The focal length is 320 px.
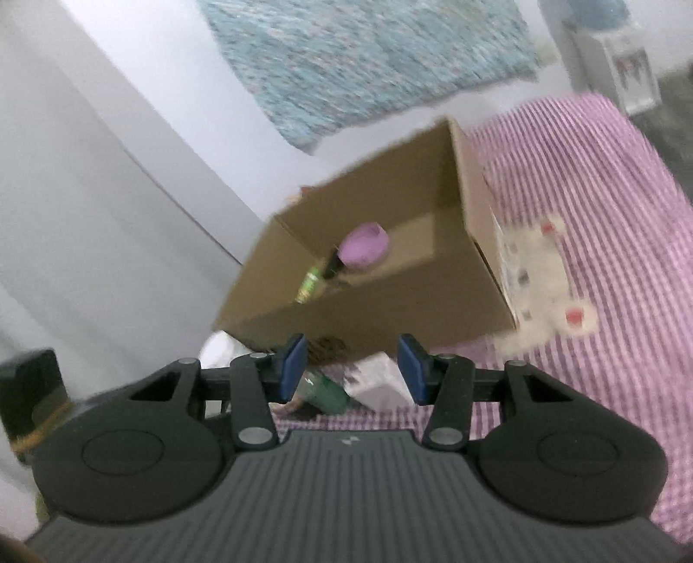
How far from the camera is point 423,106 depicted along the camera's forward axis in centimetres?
131.3

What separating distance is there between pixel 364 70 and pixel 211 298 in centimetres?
122.5

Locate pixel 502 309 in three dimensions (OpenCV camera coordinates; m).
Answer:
(0.133, 0.035, 0.268)

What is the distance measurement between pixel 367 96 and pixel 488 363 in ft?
4.41

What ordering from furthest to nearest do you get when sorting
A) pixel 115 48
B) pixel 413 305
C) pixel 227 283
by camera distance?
pixel 227 283 → pixel 115 48 → pixel 413 305

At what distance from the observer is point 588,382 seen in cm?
19.1

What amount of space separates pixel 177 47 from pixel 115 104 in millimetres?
415

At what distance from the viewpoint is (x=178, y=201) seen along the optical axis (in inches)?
52.16

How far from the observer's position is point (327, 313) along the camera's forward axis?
31.9cm

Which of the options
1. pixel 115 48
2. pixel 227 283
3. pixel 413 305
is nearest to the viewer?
pixel 413 305

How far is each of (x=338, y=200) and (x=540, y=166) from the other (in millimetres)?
300

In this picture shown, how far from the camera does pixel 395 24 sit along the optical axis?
3.436 ft

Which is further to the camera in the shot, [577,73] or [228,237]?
[228,237]

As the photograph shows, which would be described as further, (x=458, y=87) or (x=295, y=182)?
(x=295, y=182)

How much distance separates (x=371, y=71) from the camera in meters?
1.22

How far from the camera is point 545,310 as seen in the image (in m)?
0.26

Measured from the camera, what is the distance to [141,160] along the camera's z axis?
1.18 meters

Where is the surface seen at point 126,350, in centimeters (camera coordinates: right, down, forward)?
(-88.4, 31.6, 103.4)

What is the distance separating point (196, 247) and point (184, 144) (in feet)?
1.58

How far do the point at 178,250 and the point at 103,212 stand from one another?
39.3cm

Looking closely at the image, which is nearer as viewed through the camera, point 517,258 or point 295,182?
point 517,258

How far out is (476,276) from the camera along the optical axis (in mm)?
250

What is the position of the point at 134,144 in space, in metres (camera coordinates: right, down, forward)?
(-0.952, -0.546, 1.127)
